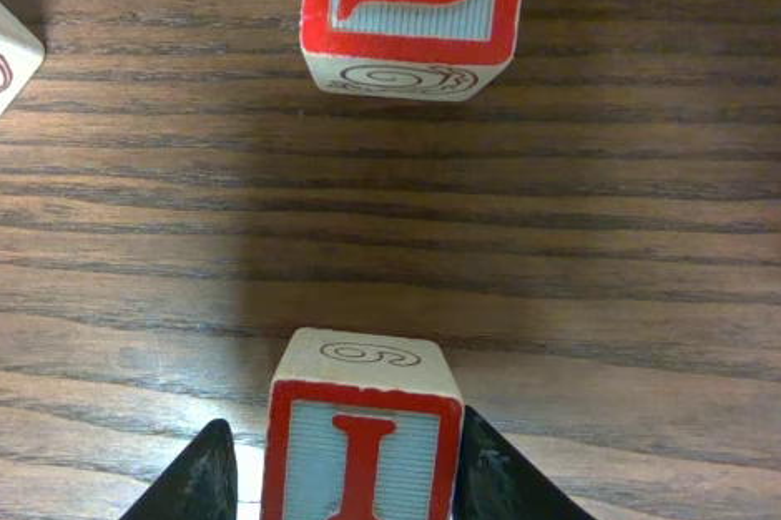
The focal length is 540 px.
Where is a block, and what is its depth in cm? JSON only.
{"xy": [363, 436], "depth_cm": 8.0}
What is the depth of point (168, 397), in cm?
11.6
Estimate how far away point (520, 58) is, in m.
0.102
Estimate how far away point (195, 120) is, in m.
0.108
